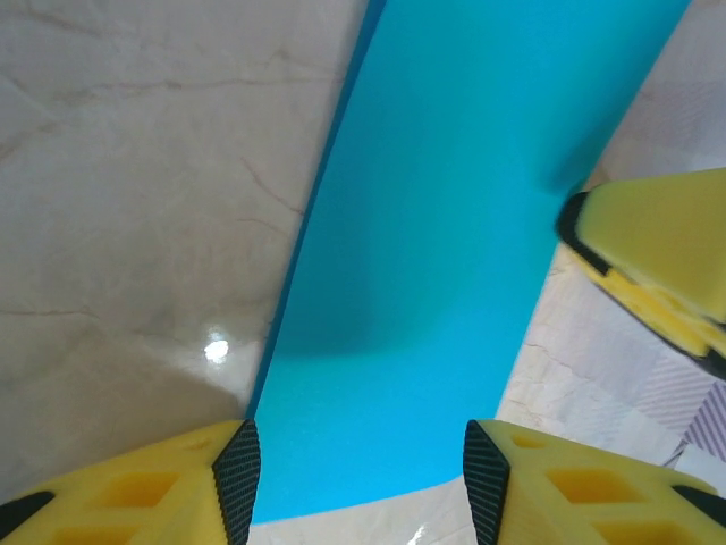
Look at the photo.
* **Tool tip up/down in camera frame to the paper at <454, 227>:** up
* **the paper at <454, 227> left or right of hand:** right
